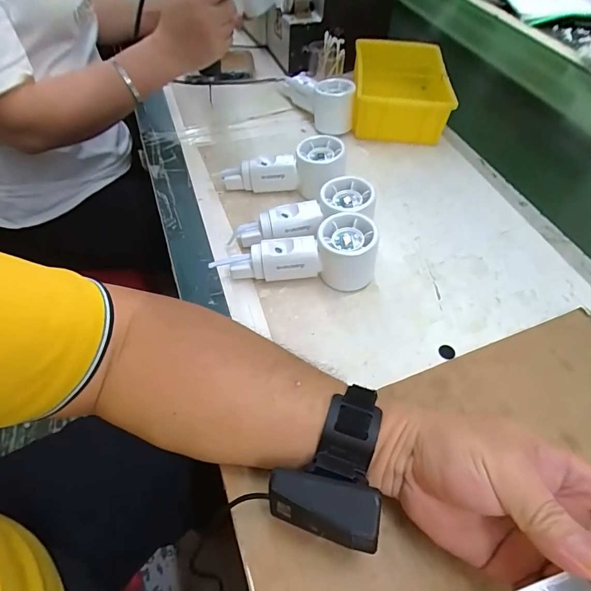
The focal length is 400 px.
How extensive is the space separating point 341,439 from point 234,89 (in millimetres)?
663

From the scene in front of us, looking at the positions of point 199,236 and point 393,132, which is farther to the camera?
point 393,132

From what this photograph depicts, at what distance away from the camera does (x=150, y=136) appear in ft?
1.972

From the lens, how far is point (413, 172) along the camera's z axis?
1.851 feet

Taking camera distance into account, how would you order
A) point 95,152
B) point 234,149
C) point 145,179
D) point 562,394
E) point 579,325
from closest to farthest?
point 562,394
point 579,325
point 234,149
point 95,152
point 145,179

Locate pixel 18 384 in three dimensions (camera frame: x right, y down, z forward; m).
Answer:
(-0.160, 0.051, 0.233)

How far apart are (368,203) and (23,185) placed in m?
0.538

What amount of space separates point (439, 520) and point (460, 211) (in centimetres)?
38.5

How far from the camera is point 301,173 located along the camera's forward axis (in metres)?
0.482

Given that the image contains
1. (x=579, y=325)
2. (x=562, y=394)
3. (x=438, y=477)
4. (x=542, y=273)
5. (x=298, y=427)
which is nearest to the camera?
(x=438, y=477)

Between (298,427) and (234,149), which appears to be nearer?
(298,427)

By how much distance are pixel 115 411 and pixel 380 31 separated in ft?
2.374

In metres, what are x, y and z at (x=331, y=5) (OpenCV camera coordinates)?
(0.054, -0.431, 0.601)

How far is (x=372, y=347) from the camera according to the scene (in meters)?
0.376

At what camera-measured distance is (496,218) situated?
1.652 ft

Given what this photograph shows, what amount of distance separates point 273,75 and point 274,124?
113 mm

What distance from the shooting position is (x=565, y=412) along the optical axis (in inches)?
13.45

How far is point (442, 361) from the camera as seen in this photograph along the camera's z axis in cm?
37.0

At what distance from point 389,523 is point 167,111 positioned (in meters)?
0.575

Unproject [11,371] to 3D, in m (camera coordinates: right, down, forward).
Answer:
(-0.161, 0.043, 0.228)

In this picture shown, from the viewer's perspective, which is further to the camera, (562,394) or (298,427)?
(562,394)

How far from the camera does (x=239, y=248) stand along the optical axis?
447mm

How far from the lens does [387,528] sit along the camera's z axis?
282 mm
